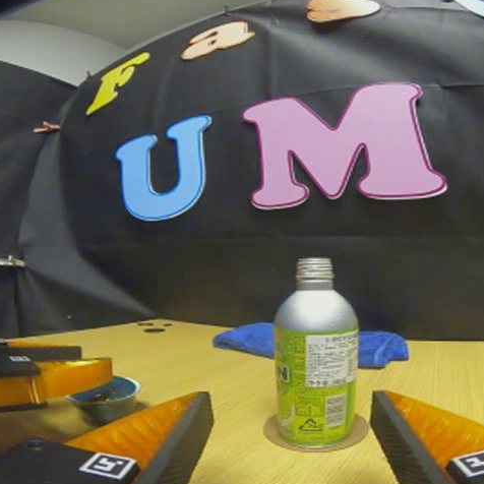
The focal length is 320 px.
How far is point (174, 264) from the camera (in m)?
0.739
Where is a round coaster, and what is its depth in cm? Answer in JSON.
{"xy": [357, 435], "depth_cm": 26.0}
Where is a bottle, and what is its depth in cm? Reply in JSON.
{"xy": [316, 328], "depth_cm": 22.6}
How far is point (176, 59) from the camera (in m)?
0.642
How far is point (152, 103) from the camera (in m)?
0.668
